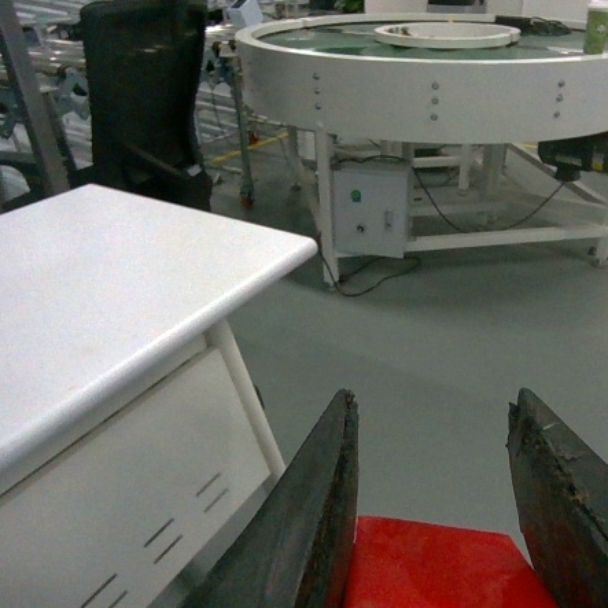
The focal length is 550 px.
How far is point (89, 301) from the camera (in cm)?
62.8
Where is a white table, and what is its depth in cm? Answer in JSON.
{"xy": [58, 299], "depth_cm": 63.3}
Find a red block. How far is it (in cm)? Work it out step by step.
Location: (434, 574)
Edges: (350, 565), (530, 565)
Size in the image = 530 - 350 = 180 px
Actual size ≈ 2.6 cm
Distance from the camera = focal length × actual size / size in the image = 550 × 2.6 / 180 = 7.9 cm
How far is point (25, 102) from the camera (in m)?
1.138
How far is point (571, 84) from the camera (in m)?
1.650
